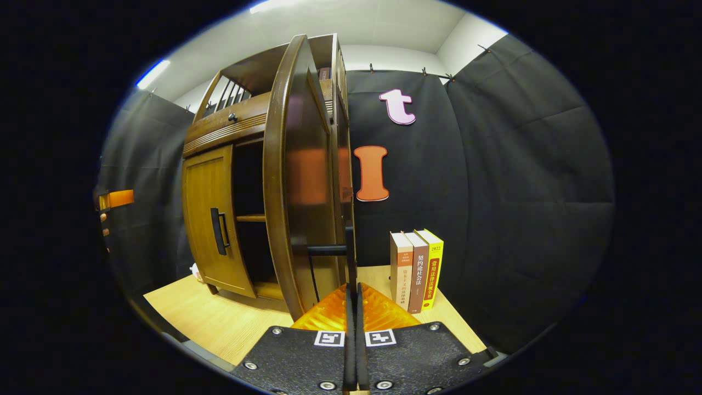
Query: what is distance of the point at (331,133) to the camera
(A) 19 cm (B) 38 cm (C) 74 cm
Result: (B)
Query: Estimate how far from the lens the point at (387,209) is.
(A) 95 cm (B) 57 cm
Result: (A)
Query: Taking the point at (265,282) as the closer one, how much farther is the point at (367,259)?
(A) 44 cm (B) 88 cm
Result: (A)
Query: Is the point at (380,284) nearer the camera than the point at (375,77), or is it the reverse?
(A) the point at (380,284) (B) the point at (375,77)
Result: (A)
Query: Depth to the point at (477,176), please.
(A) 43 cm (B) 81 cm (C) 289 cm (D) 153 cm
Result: (B)
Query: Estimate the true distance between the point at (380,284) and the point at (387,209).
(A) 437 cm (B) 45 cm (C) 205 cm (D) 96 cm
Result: (B)
